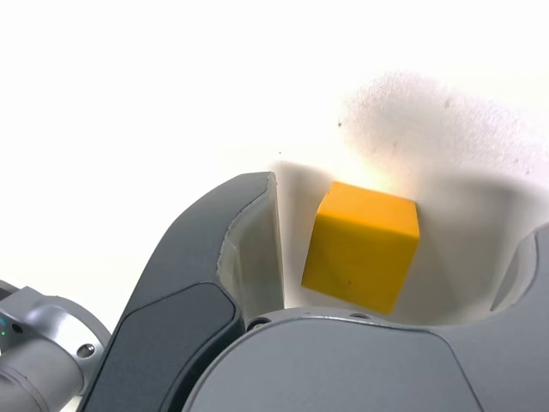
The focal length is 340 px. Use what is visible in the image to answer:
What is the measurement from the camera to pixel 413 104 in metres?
0.14

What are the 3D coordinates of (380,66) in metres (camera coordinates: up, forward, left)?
(0.060, 0.143, -0.047)

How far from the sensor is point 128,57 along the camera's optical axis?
18.3cm

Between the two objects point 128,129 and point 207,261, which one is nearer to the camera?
point 207,261

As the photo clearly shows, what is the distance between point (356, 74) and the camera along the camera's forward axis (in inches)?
5.80

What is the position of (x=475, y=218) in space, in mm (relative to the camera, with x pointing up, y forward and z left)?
(-5, 153, -94)

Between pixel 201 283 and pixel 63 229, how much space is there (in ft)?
0.75

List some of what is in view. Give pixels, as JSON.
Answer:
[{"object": "yellow cube", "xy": [362, 245]}]

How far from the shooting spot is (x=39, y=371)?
252 millimetres

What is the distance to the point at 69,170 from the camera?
23.0cm

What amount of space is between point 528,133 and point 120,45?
20.1 cm

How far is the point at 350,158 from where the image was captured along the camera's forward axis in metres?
0.16

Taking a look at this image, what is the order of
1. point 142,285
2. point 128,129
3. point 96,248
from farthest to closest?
1. point 96,248
2. point 128,129
3. point 142,285

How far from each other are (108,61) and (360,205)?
0.16 metres

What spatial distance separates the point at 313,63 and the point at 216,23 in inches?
2.03

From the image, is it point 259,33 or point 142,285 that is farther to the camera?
point 259,33

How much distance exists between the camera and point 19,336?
0.27m

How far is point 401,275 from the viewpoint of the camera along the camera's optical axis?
13.1 centimetres
